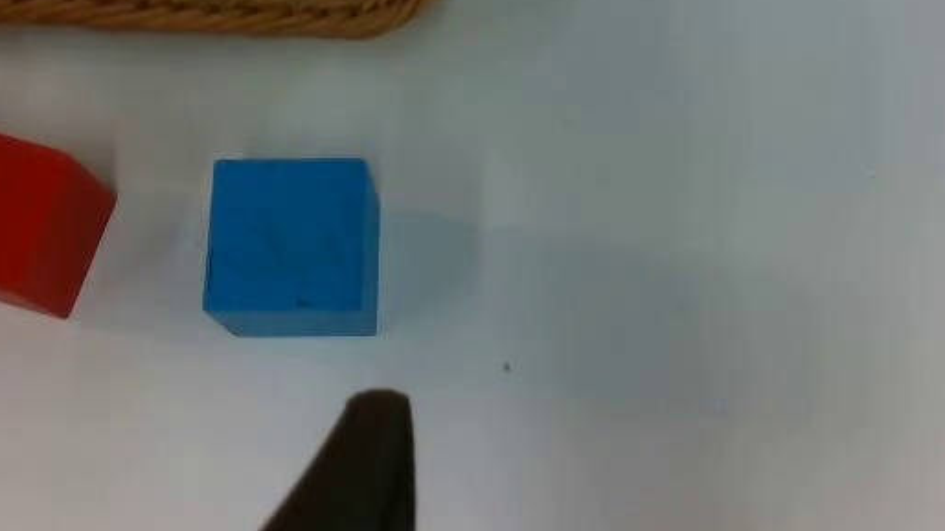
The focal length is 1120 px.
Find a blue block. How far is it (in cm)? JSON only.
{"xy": [293, 221], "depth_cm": 35.0}
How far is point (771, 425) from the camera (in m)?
0.374
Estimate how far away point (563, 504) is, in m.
0.367
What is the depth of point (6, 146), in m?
0.365
